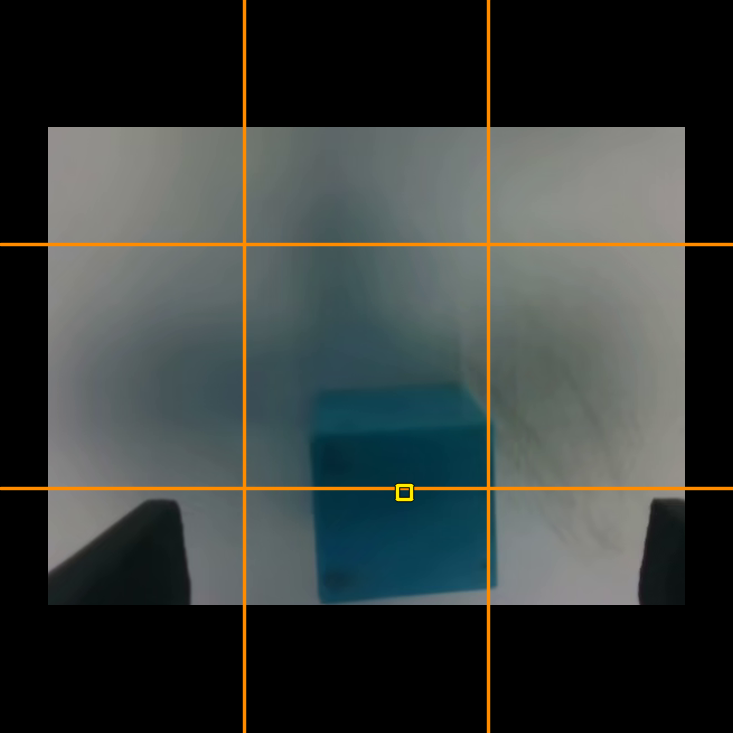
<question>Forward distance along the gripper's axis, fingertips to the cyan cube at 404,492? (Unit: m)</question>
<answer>approx. 0.036 m</answer>
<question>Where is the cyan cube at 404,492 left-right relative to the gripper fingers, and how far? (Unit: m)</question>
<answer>0.004 m to the left</answer>
